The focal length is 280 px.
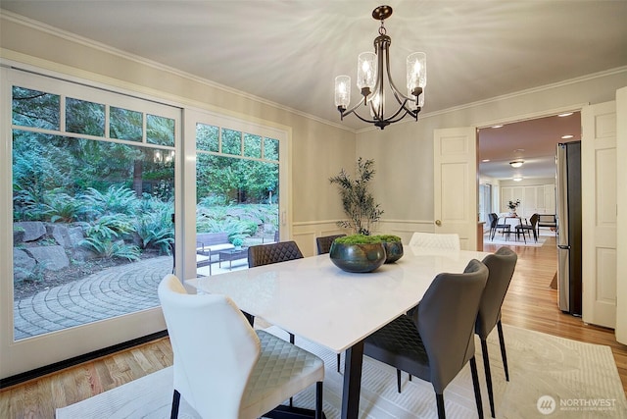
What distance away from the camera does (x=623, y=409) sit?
1.54 meters

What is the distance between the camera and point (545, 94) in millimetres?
3049

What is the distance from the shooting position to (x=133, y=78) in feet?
7.84

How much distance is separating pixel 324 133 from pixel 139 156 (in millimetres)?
2537

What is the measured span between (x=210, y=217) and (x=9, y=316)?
5.16 ft

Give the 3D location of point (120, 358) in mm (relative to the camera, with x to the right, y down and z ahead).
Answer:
(-1506, 1165, 2164)

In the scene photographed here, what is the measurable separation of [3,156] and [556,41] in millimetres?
4105

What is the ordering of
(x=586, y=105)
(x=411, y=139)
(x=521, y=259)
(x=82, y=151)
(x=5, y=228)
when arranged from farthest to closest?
(x=521, y=259)
(x=411, y=139)
(x=586, y=105)
(x=82, y=151)
(x=5, y=228)

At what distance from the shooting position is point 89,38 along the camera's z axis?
6.98ft

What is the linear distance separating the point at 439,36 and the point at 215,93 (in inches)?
86.0

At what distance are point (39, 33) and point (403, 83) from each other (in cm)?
301

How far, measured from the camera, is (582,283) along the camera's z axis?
109 inches

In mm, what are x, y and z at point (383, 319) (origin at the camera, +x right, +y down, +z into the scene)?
(250, 392, 989)

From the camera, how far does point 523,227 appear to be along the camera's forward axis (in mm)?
8875

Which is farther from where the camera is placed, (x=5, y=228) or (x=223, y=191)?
(x=223, y=191)

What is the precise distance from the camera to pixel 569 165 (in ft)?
9.70

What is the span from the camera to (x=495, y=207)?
1268 cm

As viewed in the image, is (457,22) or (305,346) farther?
(305,346)

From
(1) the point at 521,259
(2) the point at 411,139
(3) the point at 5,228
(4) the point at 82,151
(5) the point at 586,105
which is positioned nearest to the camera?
(3) the point at 5,228

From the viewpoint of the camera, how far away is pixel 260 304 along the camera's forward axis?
115 cm

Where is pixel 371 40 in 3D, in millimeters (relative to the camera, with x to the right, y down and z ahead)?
(456, -1319, 2166)

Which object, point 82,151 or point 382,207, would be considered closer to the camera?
point 82,151

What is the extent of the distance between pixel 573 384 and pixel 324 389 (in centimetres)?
158
